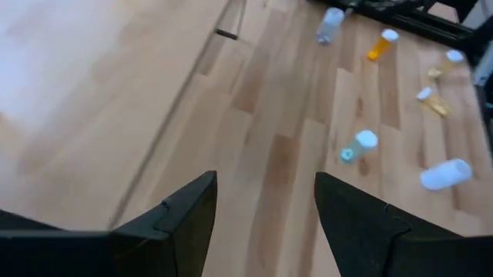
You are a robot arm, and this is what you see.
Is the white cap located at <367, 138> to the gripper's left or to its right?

right

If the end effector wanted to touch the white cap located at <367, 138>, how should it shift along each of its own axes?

157 mm right, 62 mm down and 234 mm forward

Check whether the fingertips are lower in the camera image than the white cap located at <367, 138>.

yes

